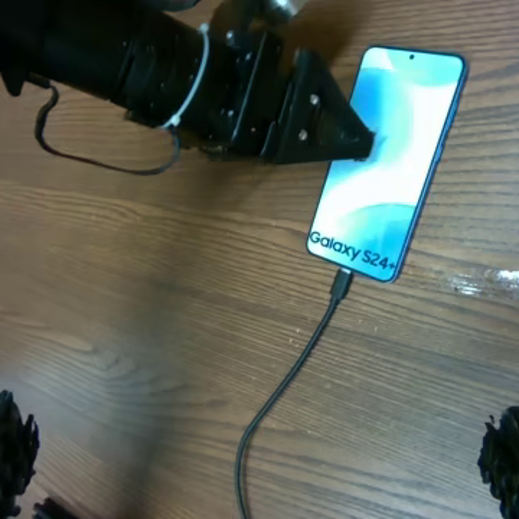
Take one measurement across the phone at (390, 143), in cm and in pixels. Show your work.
Real size ≈ 15.5 cm
Endpoints: (352, 268), (419, 51)
Apparent size = sqrt((419 - 352)^2 + (268 - 51)^2) = 227 px
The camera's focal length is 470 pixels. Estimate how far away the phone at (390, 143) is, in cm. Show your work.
Depth = focal length * real size / apparent size = 470 * 15.5 / 227 = 32.1 cm
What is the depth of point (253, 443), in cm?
39.9
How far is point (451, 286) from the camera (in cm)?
31.2
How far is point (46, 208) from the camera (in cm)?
55.4
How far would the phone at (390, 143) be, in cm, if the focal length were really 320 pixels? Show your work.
Depth = focal length * real size / apparent size = 320 * 15.5 / 227 = 21.9 cm
